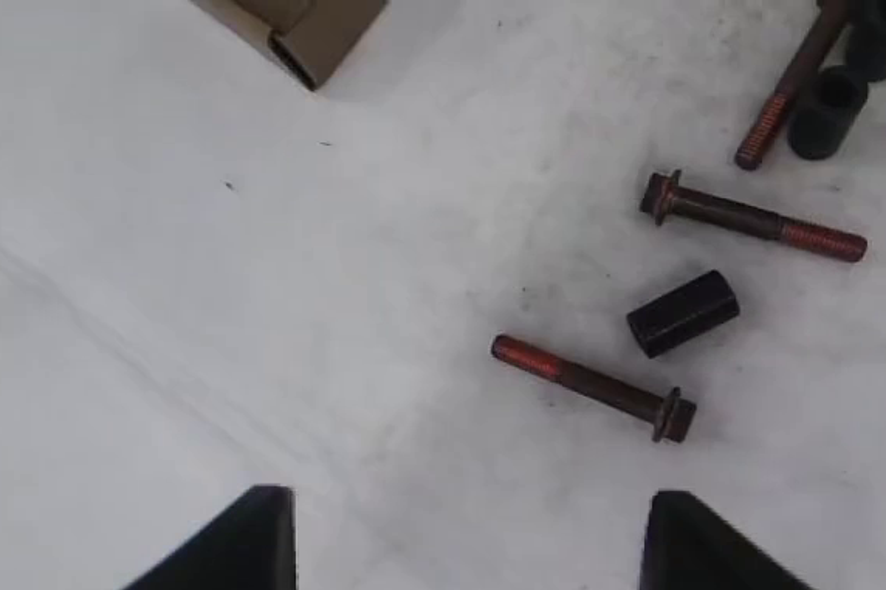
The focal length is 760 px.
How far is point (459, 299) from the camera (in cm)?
28.9
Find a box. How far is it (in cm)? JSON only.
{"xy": [298, 31], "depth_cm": 28.4}
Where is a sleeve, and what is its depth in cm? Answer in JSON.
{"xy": [685, 313], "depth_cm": 25.7}
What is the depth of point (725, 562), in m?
0.09
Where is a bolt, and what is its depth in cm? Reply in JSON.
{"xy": [592, 386], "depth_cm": 26.7}
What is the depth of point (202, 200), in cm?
32.0
